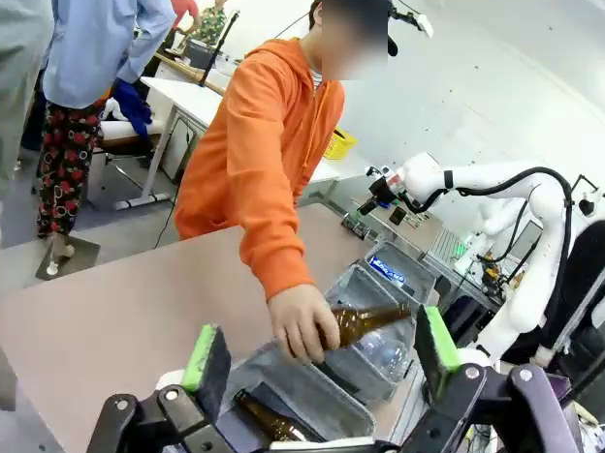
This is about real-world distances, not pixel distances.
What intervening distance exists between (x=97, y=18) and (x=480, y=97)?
3.071m

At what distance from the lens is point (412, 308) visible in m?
0.887

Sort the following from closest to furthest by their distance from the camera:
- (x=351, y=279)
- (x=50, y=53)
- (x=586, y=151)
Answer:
(x=351, y=279) → (x=50, y=53) → (x=586, y=151)

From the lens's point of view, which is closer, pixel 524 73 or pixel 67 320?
pixel 67 320

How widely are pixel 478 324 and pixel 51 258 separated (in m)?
2.433

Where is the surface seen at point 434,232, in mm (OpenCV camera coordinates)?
(957, 43, 2425)

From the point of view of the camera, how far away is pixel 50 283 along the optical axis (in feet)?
1.574

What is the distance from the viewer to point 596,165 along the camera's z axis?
239.9 centimetres

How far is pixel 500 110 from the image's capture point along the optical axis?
2.769m

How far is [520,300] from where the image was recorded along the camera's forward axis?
857 millimetres

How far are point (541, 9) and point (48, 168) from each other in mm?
3602

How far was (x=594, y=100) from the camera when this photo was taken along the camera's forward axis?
222.9 centimetres

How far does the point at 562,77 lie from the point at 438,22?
129.5 cm

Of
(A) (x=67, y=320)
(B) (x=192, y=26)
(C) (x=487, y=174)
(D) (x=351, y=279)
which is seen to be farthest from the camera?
(B) (x=192, y=26)

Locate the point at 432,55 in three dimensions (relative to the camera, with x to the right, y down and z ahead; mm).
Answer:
(1244, -1643, 2937)

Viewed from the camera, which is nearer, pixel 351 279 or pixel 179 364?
pixel 179 364

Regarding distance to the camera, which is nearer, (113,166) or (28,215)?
(28,215)

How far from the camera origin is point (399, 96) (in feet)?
10.500

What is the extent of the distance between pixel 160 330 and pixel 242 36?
155.21 inches

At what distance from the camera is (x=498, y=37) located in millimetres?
2566

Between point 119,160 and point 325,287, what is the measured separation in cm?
244.2

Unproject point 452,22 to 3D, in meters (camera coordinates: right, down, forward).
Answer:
(1.419, -1.948, 2.741)

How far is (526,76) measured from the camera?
2556 mm
